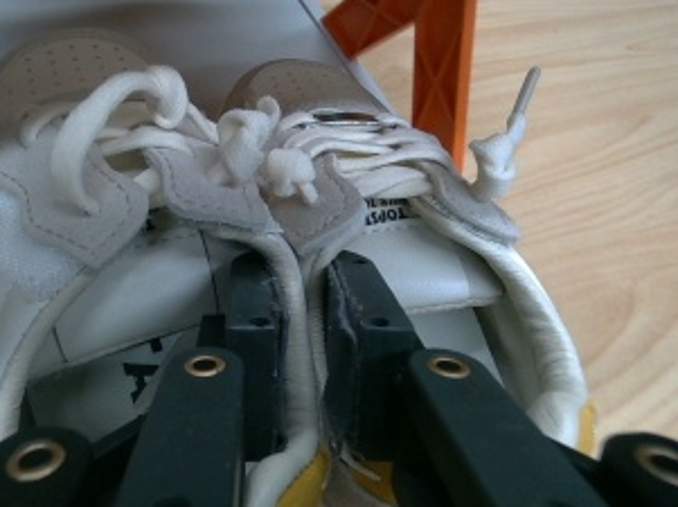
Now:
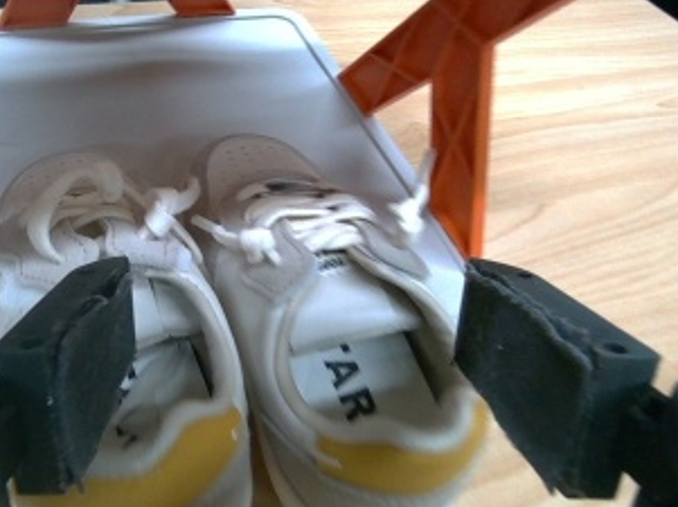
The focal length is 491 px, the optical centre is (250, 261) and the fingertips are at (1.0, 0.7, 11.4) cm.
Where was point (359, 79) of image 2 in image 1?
[343, 22]
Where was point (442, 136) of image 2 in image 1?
[425, 78]
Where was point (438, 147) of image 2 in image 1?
[421, 90]
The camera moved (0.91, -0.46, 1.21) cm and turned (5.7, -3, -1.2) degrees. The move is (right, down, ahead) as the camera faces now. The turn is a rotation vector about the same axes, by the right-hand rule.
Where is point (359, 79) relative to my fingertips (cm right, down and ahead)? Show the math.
Same point in image 1: (343, 22)
Lens distortion: small
Without the rotation = (343, 22) rotated by (-5.7, 3, 1.2) degrees = (370, 80)
Shift in x = 370 - 359 = 11 px
Pixels from centre = 370 - 250 = 120 px
Depth = (focal length * move right - pixels from centre * move ahead) / shift = (491 * 0.91 - 120 * 1.21) / 11 = (446.81 - 145.2) / 11 = 301.61 / 11 = 27.4 cm
Right of the camera = (x - centre x) * depth / focal length = (359 - 250) * 27.4 / 491 = 6.1 cm
Down from the camera = (y - centre y) * depth / focal length = (79 - 261) * 27.4 / 491 = -10.2 cm
From the fingertips = (right, down, depth) - fingertips = (6.1, -10.2, 27.4) - (1.0, 0.7, 11.4) = (5.1, -10.9, 16.0) cm
If I closed now, would that point be between the fingertips? no
